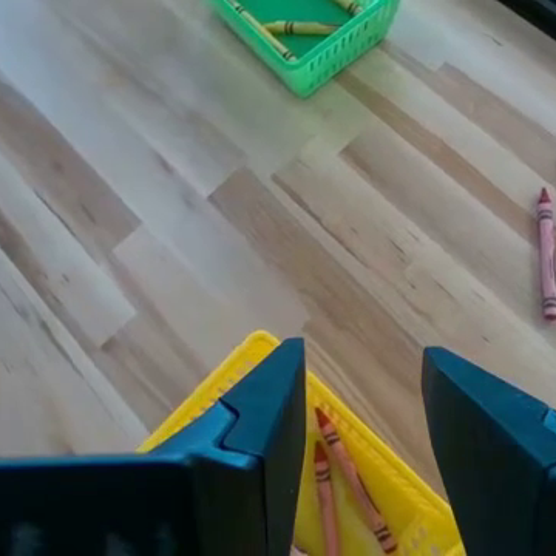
As viewed by the camera, the yellow slotted plastic bin at <428, 525> sits, relative to the gripper fingers, on the right.
Taking the green basket at <325, 53> as reference, the yellow slotted plastic bin at <428, 525> appears on the right side in the photo.
Since the yellow slotted plastic bin at <428, 525> won't move, the reddish crayon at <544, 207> must go to the left in the image to meet it.
